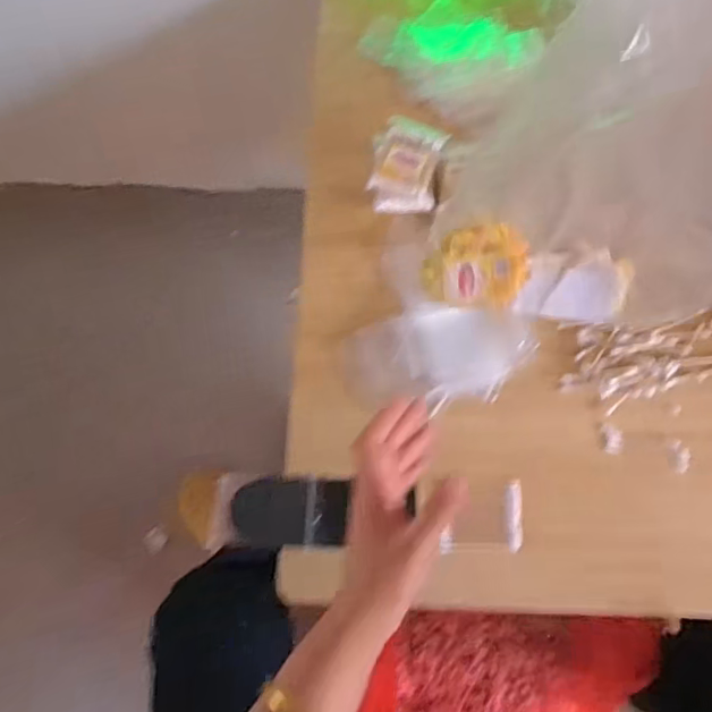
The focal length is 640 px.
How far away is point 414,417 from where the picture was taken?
0.489m

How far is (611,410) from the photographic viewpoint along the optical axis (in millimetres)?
605

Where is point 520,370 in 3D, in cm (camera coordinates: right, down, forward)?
(15.9, 1.4, 61.9)

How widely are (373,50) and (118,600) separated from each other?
811 mm

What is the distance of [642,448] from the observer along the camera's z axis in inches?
23.47

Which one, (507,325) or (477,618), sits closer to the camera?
(507,325)

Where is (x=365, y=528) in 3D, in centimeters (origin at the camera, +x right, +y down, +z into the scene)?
(0.6, 11.4, 42.4)

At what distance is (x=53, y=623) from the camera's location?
83.3 cm

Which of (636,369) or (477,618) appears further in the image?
(477,618)

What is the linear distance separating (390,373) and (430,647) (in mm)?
456

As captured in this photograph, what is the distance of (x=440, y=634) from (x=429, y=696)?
0.264 ft

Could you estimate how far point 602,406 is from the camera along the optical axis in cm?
60.7

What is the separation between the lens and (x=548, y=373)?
61.8cm

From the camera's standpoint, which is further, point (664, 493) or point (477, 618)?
point (477, 618)

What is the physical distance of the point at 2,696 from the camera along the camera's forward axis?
0.766m

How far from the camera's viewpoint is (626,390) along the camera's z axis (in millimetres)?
607

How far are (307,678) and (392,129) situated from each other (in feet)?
1.699

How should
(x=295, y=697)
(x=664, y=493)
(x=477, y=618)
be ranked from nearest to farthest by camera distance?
(x=295, y=697) < (x=664, y=493) < (x=477, y=618)

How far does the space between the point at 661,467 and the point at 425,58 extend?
1.691ft

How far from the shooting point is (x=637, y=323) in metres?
0.643

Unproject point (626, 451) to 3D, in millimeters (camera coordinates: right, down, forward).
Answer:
(251, 89, 597)

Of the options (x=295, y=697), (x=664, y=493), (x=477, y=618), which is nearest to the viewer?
(x=295, y=697)

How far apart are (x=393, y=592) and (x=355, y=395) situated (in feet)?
0.855
